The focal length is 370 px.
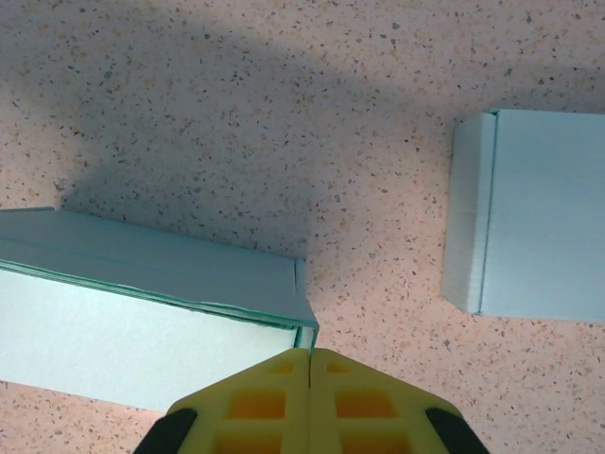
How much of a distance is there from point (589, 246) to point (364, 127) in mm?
131

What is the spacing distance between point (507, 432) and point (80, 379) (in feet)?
0.797

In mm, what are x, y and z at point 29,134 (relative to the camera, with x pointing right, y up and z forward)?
(-164, 58, 219)

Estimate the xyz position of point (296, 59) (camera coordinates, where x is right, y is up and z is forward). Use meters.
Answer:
(-0.004, 0.101, 0.216)

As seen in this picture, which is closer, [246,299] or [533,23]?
[246,299]

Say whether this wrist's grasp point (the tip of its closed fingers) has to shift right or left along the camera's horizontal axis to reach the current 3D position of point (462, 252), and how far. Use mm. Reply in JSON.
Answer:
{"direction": "right", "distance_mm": 82}

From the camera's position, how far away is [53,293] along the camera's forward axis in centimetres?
11.9

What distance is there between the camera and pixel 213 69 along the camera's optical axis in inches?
8.53

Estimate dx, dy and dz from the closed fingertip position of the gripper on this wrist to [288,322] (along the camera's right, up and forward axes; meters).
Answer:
(-0.006, 0.006, 0.023)

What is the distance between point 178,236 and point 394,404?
0.177m

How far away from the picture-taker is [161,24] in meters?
0.215

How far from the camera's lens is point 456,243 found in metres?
0.204

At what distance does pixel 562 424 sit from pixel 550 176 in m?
0.163

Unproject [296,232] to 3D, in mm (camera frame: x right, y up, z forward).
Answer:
(-5, -1, 223)

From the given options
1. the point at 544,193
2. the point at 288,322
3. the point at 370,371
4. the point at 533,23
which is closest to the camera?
the point at 370,371

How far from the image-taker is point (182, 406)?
0.064m

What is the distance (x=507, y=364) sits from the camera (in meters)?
0.228

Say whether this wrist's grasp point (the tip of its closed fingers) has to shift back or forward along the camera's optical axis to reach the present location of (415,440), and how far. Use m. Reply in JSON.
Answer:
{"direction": "back", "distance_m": 0.038}

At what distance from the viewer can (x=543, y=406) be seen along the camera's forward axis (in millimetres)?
230

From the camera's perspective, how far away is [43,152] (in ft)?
0.722

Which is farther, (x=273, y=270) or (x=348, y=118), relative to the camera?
(x=348, y=118)

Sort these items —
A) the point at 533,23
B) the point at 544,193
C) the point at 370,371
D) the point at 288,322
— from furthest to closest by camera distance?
the point at 533,23 > the point at 544,193 > the point at 288,322 > the point at 370,371

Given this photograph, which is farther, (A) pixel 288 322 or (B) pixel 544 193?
(B) pixel 544 193

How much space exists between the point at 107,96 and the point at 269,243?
130 millimetres

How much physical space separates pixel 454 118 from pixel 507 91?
0.035 meters

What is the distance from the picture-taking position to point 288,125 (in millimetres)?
219

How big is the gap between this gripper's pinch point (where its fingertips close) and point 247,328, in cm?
3.3
